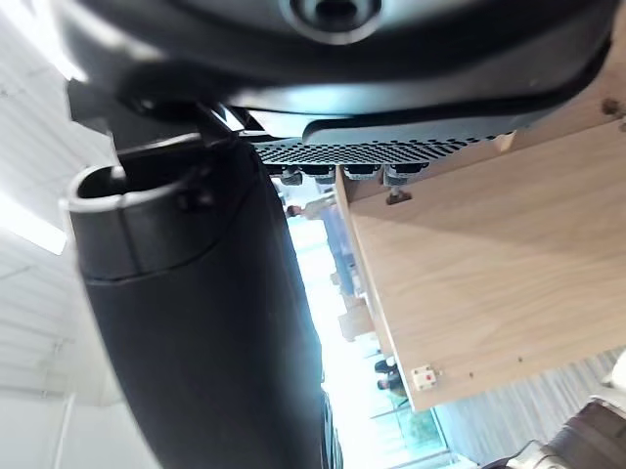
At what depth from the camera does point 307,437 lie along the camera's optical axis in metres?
0.059

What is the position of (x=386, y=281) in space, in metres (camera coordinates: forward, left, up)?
(0.592, -0.136, -0.086)

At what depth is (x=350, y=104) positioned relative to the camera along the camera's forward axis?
0.048 metres

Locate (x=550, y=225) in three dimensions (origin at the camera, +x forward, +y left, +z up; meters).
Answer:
(0.593, -0.464, 0.028)

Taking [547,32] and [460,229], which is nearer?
[547,32]

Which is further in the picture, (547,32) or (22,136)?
(22,136)

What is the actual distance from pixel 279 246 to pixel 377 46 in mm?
39

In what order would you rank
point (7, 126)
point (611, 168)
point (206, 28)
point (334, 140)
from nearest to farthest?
point (206, 28)
point (334, 140)
point (611, 168)
point (7, 126)

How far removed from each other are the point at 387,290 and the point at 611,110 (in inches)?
26.58

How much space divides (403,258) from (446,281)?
0.300 ft

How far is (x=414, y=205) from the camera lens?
64.2cm

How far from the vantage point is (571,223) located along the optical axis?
0.589 metres

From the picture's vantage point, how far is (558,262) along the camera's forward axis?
1.857 feet

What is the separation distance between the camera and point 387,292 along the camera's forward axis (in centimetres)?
58.4

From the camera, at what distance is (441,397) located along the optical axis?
51.8 cm

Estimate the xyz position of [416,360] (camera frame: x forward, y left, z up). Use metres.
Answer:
(0.541, -0.178, -0.221)

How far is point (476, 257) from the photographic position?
0.587 m

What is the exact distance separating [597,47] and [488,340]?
1.955 feet

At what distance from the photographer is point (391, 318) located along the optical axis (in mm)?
569

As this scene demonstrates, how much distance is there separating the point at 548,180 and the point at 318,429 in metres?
0.764

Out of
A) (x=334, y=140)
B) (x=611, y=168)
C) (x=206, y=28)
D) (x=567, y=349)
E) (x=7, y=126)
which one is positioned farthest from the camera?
(x=7, y=126)

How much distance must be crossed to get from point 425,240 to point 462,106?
23.42 inches

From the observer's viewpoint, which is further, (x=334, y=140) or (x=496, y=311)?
(x=496, y=311)
